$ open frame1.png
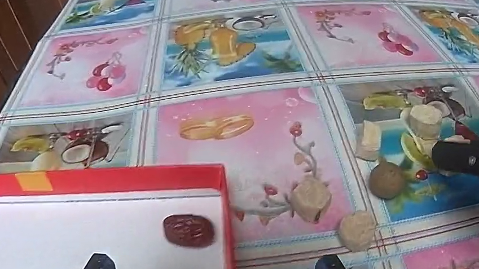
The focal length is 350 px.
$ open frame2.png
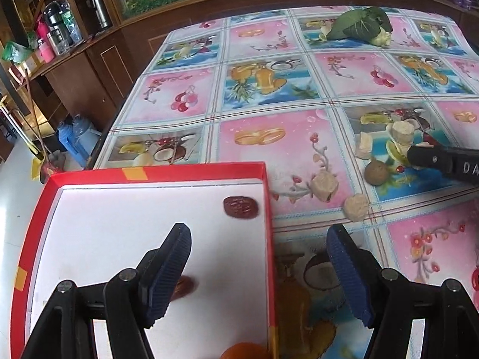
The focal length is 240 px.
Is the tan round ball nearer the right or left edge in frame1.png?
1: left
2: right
2: right
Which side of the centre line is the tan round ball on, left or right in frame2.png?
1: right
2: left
1: right
